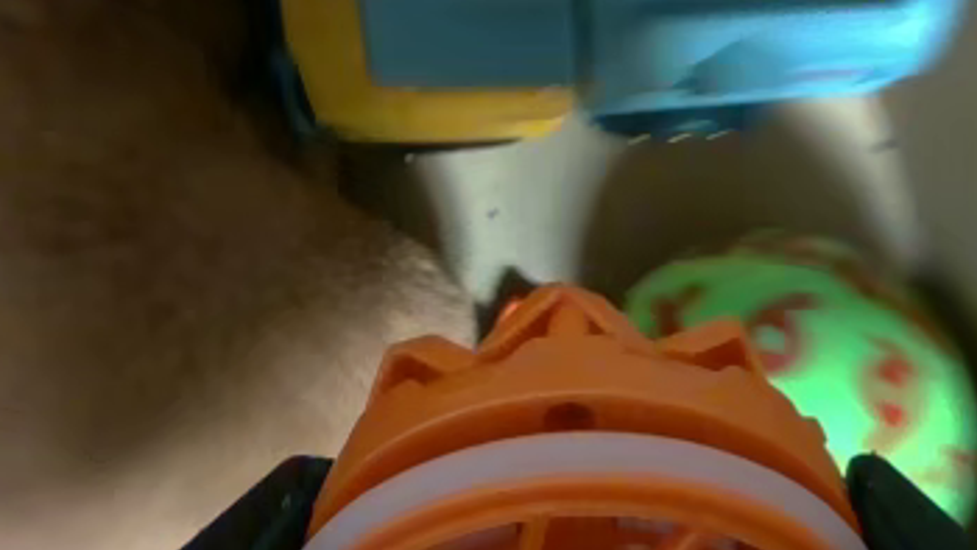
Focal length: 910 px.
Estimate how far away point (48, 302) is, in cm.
10.8
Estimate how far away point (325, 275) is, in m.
0.13
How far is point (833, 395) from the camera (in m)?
0.14
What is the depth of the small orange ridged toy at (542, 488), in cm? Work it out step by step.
Real span: about 4.2 cm
Edges: (325, 488), (844, 488)
Span in the image = 844 - 325 = 519 px
Distance from the camera = focal length * real span / span in the image = 910 * 4.2 / 519 = 7.4 cm
